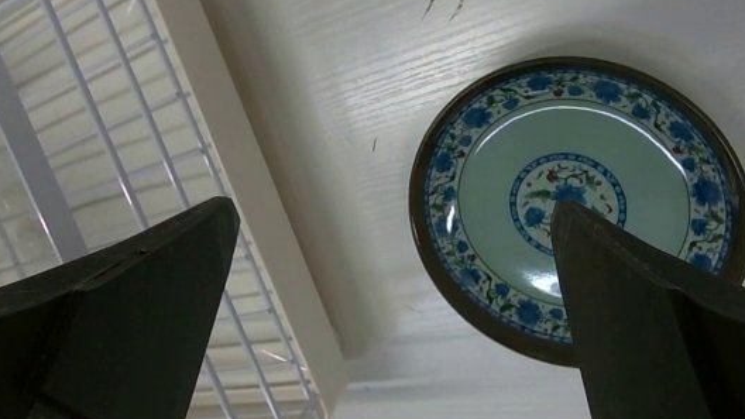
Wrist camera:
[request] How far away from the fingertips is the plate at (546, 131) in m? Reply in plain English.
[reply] Straight-line range from the fingertips to the plate at (546, 131): 0.13 m.
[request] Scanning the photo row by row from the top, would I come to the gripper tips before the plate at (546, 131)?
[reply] No.
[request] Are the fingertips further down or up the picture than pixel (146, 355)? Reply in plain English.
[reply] In the picture, the fingertips appear further up.
